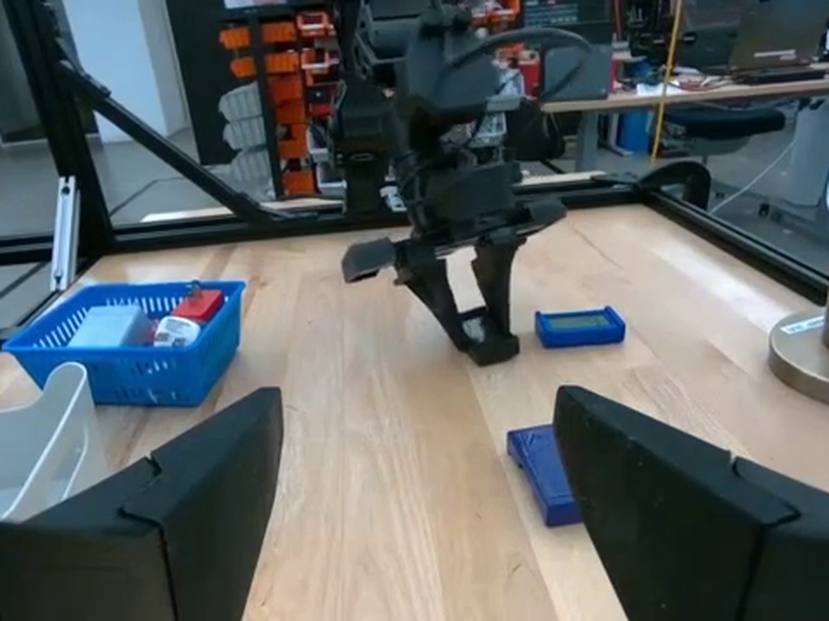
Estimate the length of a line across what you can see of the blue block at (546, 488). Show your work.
Real span ≈ 5.8 cm
Edge pixels: (526, 428), (558, 525)
Span in pixels = √((558 − 526)² + (525 − 428)²) = 102 px
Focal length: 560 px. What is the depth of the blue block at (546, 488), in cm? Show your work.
Distance from the camera = focal length × real span / span in pixels = 560 × 5.8 / 102 = 31.8 cm
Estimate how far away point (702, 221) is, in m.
0.61
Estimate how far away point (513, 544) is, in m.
0.27
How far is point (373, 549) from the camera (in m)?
0.28
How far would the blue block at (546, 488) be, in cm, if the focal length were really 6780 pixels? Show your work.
Distance from the camera = focal length × real span / span in pixels = 6780 × 5.8 / 102 = 385.5 cm
